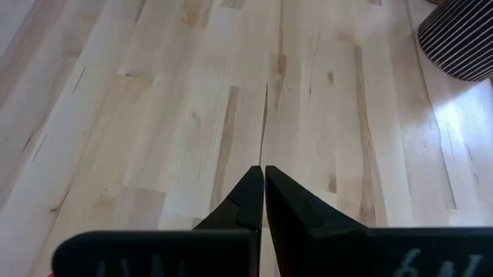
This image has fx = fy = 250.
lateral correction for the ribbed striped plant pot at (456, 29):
Right
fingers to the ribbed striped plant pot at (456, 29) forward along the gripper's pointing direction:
26.2 centimeters
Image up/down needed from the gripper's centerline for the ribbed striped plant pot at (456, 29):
Up
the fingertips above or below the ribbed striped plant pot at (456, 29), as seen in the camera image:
Below
